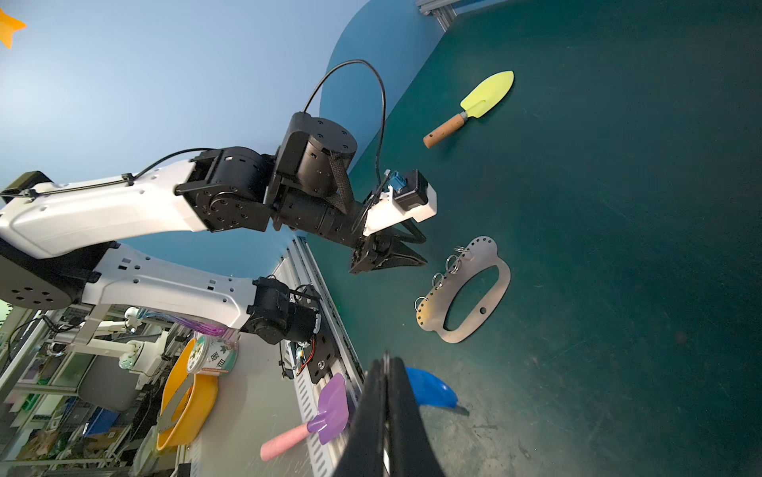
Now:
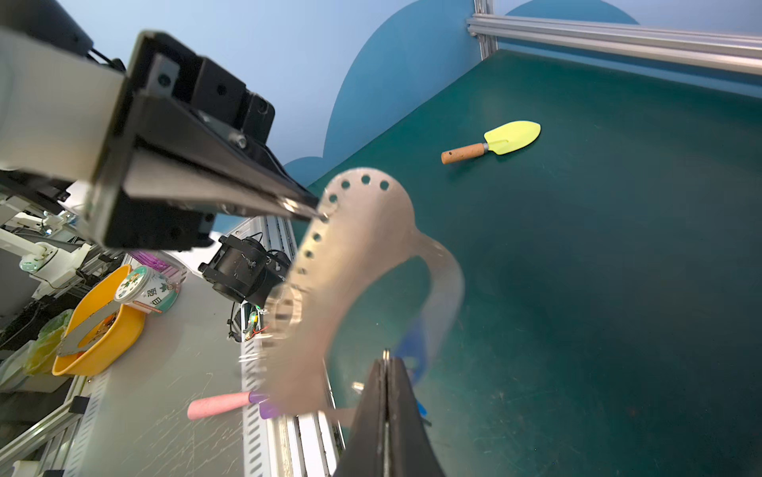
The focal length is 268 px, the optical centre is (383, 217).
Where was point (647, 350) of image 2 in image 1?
[682, 263]
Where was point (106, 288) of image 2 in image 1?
[182, 364]
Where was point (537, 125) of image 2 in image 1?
[510, 73]
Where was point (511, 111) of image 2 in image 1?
[483, 70]
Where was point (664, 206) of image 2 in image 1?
[663, 100]
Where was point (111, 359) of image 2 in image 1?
[199, 424]
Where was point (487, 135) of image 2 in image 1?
[463, 103]
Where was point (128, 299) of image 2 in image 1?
[197, 368]
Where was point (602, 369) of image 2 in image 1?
[635, 300]
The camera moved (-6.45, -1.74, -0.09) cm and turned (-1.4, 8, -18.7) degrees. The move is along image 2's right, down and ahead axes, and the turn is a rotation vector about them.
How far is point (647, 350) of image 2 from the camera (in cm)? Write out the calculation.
Same point in image 1: (682, 263)
Lens distortion: small, but non-square pixels can throw off triangulation
Estimated depth ≈ 27.1 cm
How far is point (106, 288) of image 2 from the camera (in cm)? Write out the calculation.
Same point in image 1: (182, 364)
Lens distortion: small, but non-square pixels can throw off triangulation
Estimated depth ≈ 70.2 cm
